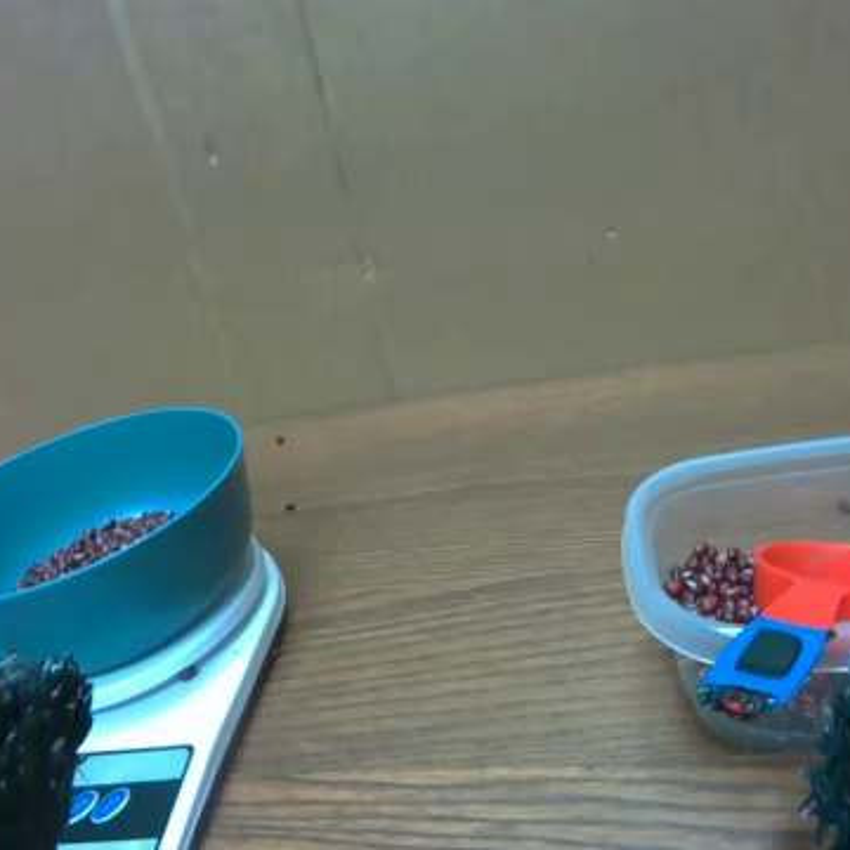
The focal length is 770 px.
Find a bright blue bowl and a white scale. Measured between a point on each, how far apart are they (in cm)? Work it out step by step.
Bright blue bowl: at (147, 461), depth: about 44.8 cm
White scale: at (173, 700), depth: about 34.2 cm
Difference across the image: about 11.5 cm
Depth difference = 44.8 - 34.2 = 10.6 cm
Total distance = sqrt(difference across the image^2 + depth difference^2) = sqrt(11.5^2 + 10.6^2) = 15.6 cm
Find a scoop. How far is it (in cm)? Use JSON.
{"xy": [766, 662], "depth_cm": 20.7}
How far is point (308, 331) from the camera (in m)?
0.64
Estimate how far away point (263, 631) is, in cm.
37.8
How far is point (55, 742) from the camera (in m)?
0.09
